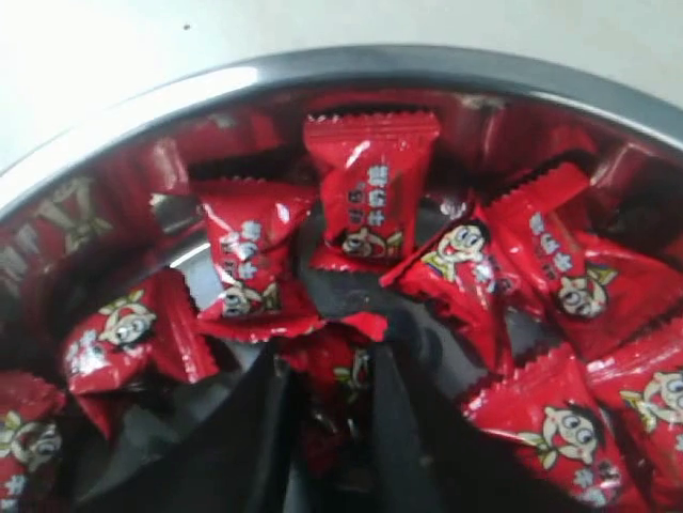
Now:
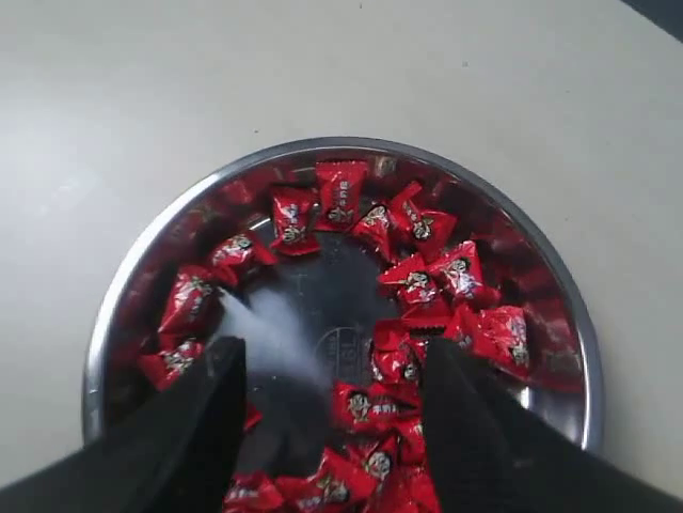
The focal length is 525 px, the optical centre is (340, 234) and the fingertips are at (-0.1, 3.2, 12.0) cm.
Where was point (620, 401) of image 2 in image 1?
out of view
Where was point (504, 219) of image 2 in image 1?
out of view
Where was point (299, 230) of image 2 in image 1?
[260, 293]
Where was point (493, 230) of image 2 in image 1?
out of view
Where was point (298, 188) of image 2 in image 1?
[265, 176]
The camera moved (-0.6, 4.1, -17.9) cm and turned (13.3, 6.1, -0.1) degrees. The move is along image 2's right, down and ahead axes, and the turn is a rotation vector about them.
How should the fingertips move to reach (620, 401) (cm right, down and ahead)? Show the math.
In image 1: out of view, so can't triangulate
Depth by eye ≈ 27.5 cm
Right of the camera ≈ 14.5 cm
Down from the camera ≈ 8.6 cm
From the fingertips = (right, down, depth) − fingertips = (14.5, 8.6, 27.5) − (-0.1, 3.2, 12.0) = (14.6, 5.4, 15.5) cm
Would the fingertips close on that exact spot? no
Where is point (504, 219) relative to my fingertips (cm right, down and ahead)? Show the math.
In image 1: out of view, so can't triangulate
Depth by eye ≈ 27.6 cm
Right of the camera = (x − centre x) × depth ÷ focal length = (504 − 340) × 27.6 ÷ 525 = 8.6 cm
Down from the camera = (y − centre y) × depth ÷ focal length = (219 − 234) × 27.6 ÷ 525 = -0.8 cm
From the fingertips = (right, down, depth) − fingertips = (8.6, -0.8, 27.6) − (-0.1, 3.2, 12.0) = (8.7, -4.0, 15.6) cm
Would the fingertips close on that exact spot? no
